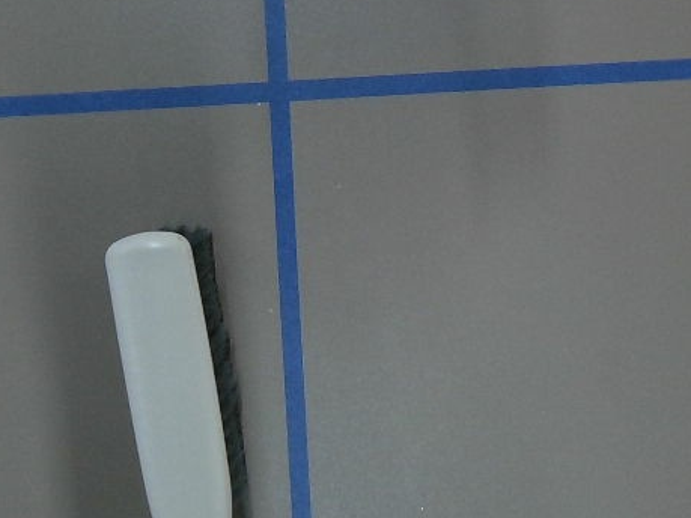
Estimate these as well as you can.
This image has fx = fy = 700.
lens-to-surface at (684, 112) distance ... 34.2 cm
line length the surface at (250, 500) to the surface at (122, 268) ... 14.0 cm
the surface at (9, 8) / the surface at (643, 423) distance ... 37.8 cm
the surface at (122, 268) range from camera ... 31.2 cm
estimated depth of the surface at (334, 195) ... 34.8 cm
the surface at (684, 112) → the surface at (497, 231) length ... 10.8 cm
